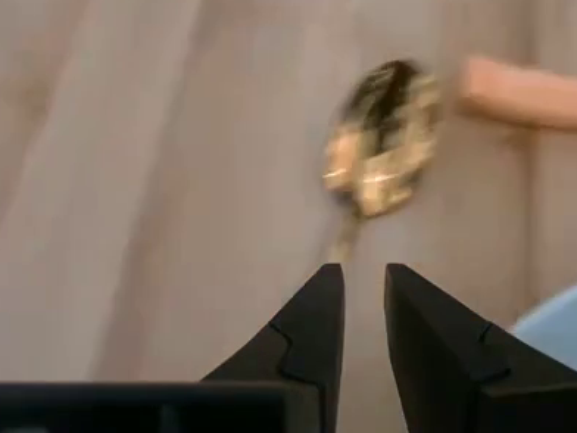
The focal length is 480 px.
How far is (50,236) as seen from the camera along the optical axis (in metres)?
0.170

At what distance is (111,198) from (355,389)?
105 mm

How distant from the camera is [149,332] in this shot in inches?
6.22

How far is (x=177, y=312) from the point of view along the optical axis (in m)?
0.159

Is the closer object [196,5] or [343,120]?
[343,120]

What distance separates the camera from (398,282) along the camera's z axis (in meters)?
0.093

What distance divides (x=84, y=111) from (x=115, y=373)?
0.096 metres

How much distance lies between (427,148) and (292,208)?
0.051m

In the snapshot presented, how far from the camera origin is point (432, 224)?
164mm

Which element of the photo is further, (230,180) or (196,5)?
(196,5)

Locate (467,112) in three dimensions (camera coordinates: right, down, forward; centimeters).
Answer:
(6.9, -4.0, 17.6)

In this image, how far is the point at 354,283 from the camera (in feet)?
0.521

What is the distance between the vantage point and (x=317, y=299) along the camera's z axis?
0.085m

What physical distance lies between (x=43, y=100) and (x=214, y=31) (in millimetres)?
70

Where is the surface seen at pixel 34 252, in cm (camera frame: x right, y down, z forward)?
(-8.5, 1.2, 16.8)

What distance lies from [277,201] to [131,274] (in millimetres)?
54

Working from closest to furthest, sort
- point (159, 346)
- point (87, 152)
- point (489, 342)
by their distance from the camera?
point (489, 342)
point (159, 346)
point (87, 152)

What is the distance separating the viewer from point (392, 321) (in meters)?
0.095

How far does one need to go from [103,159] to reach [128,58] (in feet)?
0.143

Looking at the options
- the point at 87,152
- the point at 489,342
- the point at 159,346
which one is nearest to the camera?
the point at 489,342

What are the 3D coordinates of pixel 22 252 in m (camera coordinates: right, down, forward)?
(-0.089, 0.012, 0.168)

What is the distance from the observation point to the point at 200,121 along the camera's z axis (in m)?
0.180

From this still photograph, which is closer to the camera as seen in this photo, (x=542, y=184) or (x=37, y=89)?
(x=542, y=184)
